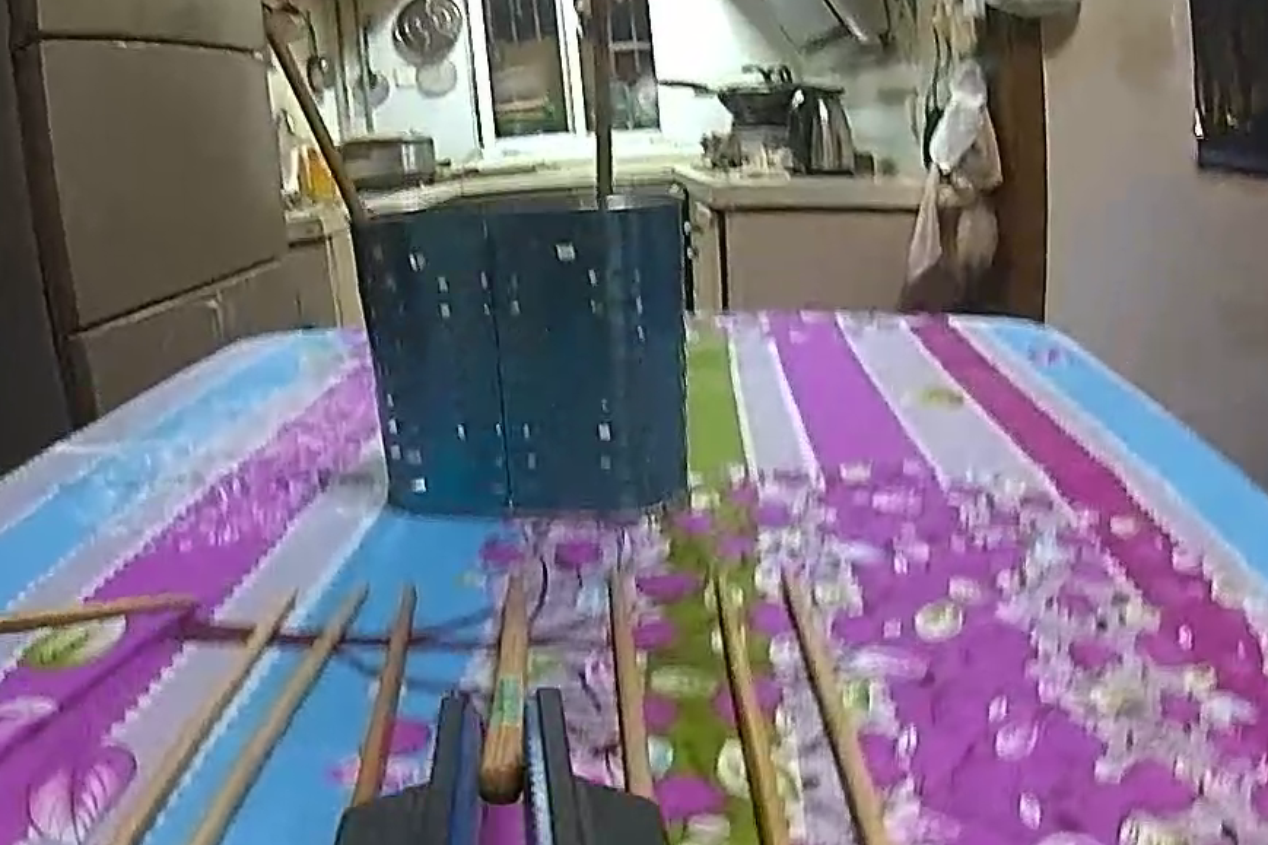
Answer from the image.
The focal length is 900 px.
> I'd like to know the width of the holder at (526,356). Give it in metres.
Best guess: 0.14 metres.
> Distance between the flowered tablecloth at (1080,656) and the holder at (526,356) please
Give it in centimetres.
25 centimetres or so.
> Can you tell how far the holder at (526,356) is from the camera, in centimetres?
Approximately 38 centimetres.
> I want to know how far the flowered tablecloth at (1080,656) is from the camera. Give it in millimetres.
263 millimetres or so.
